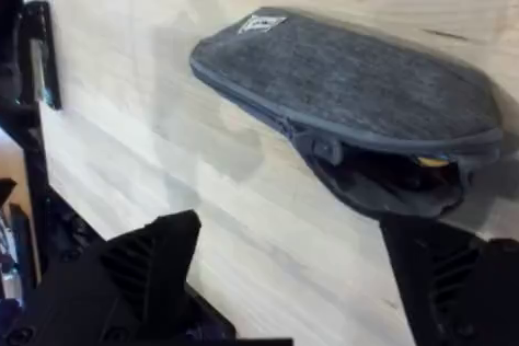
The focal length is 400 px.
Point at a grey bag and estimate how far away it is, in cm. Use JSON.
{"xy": [383, 111], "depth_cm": 21.4}
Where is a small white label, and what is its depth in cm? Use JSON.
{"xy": [262, 23], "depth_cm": 29.4}
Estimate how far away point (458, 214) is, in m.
0.277
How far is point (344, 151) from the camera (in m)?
0.226
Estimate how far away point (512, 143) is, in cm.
24.3
